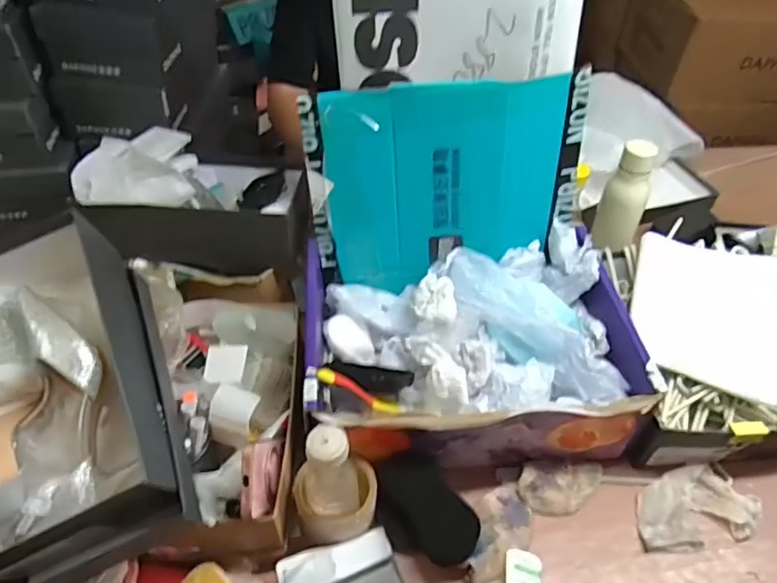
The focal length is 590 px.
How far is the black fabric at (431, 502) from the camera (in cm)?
65.6
